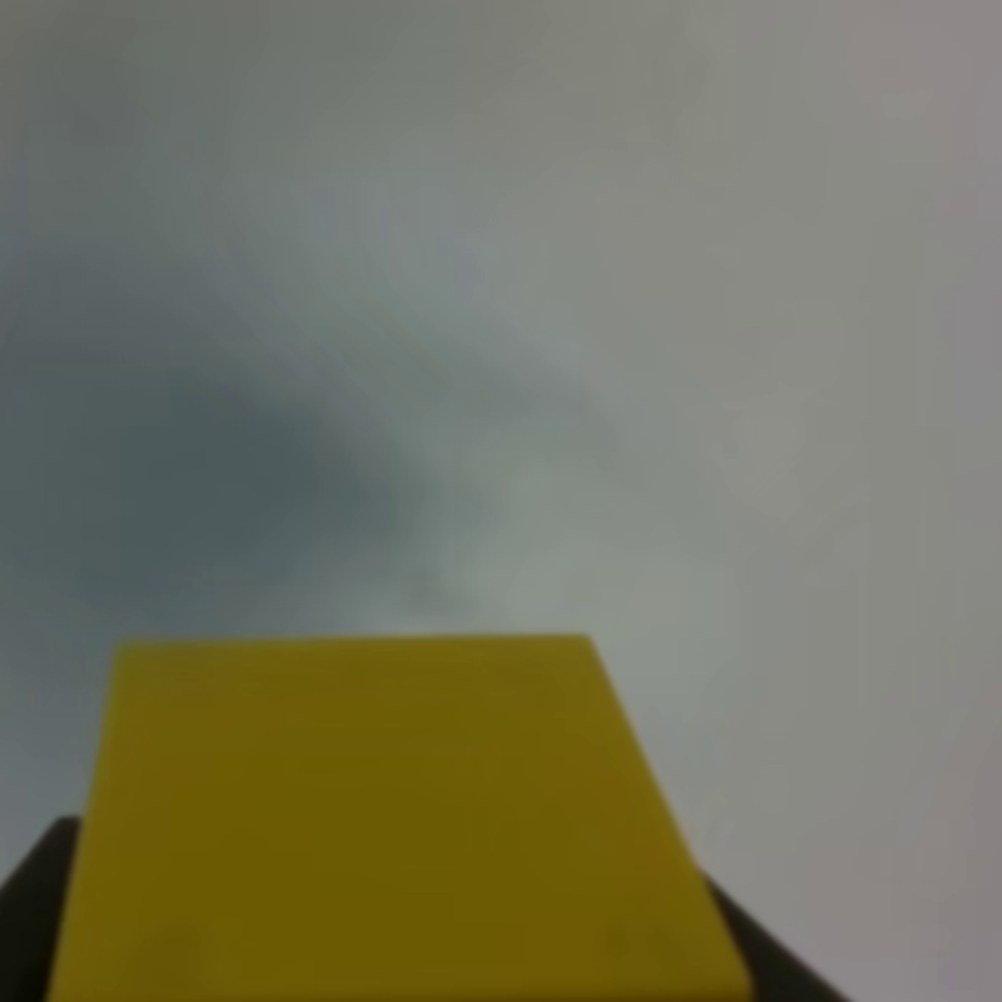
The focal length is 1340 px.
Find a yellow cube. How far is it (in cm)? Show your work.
Position in the image: (391, 852)
Opposite edges: (76, 850), (686, 850)
Span in pixels = 686 − 76 = 610 px
Real span ≈ 4.5 cm
Distance = focal length × real span / span in pixels = 1340 × 4.5 / 610 = 9.9 cm
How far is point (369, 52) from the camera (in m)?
0.20
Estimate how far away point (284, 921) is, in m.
0.09
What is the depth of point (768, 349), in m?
0.21
